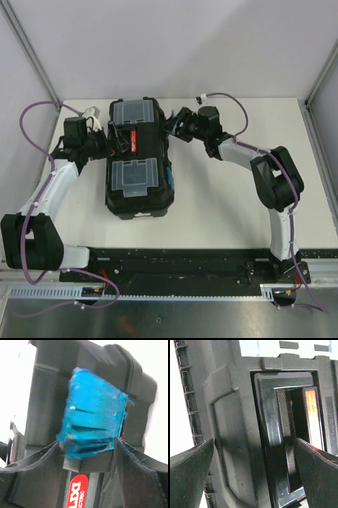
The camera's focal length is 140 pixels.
The gap between the jaw tips and the blue latch located at 93,420 is about 0.022 metres.
